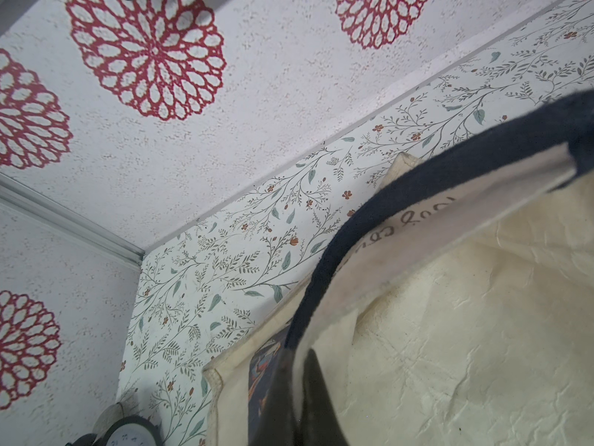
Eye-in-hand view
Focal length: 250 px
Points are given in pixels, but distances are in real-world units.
Can you estimate how far pixel x=100, y=101 is from pixel x=262, y=151? 28 cm
What's the range from the camera to pixel x=365, y=129? 48 cm
Can you measure pixel x=365, y=129 to pixel x=362, y=40? 14 cm
quick check: pixel x=395, y=357 or pixel x=262, y=151 closer to cam? Pixel x=395, y=357
Does pixel x=362, y=40 fall at a range of less than 80 cm from the camera? Yes
Of pixel x=100, y=101 and pixel x=477, y=361, which has the smaller depth? Pixel x=477, y=361
Estimate how far from the lens pixel x=18, y=81 is. 36 cm
